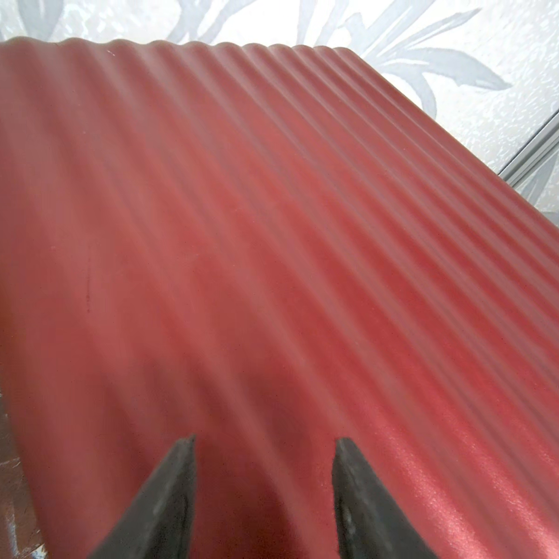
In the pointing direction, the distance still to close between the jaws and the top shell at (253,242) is 76 millimeters.
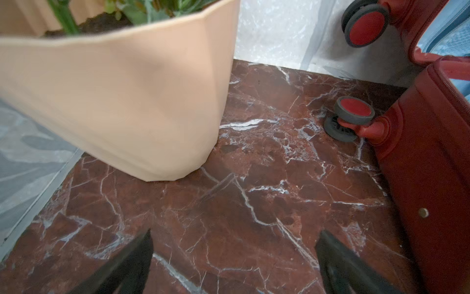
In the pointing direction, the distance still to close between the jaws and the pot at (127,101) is 30 millimeters.
